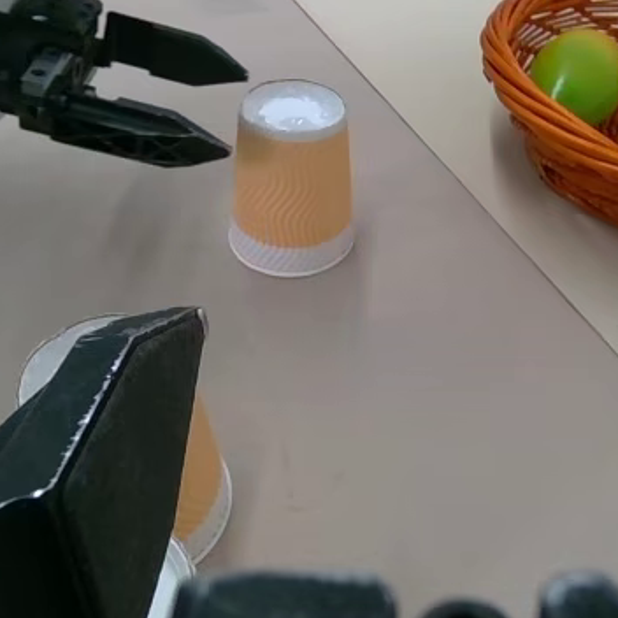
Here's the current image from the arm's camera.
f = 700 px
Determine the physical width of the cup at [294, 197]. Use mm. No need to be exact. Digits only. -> 59
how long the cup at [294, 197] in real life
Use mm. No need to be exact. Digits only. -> 99
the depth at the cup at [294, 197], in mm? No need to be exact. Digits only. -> 344
